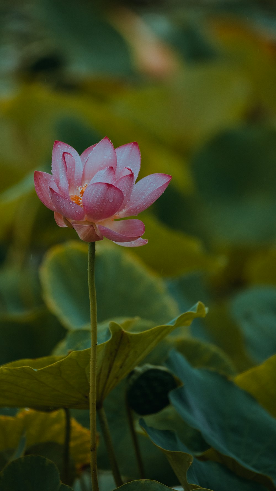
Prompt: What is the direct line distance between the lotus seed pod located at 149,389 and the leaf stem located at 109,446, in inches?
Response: It comes to 4.8 in.

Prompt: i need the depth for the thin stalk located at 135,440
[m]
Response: Roughly 1.279 m from the viewpoint.

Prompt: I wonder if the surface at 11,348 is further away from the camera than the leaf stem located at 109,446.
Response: Yes

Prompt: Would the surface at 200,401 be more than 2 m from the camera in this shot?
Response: No

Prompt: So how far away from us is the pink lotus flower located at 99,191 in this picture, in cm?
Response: It's about 101.8 cm away.

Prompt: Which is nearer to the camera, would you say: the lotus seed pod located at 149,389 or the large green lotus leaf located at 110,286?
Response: The lotus seed pod is closer.

